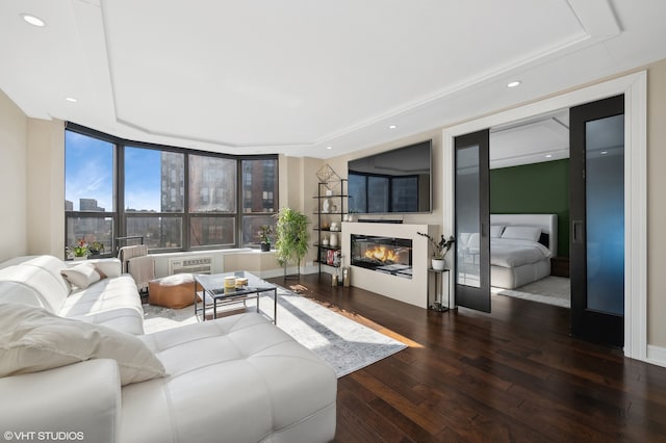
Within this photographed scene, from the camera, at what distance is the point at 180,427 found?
40.1 inches

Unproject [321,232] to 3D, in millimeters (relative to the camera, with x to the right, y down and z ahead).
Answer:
(-242, 221, 5848)

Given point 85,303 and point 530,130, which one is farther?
point 530,130

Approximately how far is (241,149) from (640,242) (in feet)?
17.1

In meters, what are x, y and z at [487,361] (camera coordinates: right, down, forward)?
(1.25, 1.13, 2.34)

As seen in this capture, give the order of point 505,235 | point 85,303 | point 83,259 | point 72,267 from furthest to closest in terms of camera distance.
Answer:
point 505,235 → point 83,259 → point 72,267 → point 85,303

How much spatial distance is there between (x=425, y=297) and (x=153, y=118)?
4.15 meters

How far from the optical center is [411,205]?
404 cm

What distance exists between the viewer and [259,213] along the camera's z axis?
18.9 ft

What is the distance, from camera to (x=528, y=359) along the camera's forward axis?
238 cm

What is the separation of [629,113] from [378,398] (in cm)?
299

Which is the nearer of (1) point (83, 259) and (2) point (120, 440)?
(2) point (120, 440)

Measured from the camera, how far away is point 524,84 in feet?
8.64

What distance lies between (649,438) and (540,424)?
52 centimetres

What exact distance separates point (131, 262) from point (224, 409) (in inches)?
151

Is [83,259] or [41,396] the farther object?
[83,259]

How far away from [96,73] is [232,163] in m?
3.23

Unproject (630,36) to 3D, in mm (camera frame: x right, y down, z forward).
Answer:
(2043, -1270, 1988)

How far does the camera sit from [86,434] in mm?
831

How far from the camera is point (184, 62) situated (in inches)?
95.1

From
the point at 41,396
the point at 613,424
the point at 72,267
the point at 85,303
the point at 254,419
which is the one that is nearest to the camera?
the point at 41,396

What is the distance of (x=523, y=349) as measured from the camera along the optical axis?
100 inches

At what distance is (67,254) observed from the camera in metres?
3.88
